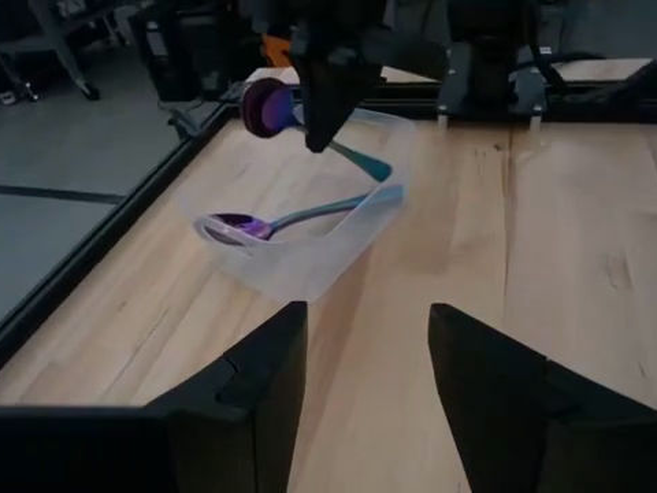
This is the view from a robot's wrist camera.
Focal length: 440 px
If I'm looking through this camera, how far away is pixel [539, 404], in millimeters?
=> Maybe 60 mm.
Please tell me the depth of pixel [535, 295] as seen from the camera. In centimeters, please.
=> Its depth is about 34.3 cm.
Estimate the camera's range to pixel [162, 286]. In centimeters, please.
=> The depth is 41.2 cm.
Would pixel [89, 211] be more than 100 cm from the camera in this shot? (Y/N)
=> Y
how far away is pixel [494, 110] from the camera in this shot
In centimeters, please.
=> Roughly 52.2 cm.
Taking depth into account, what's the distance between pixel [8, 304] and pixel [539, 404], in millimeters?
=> Estimated: 2004 mm.
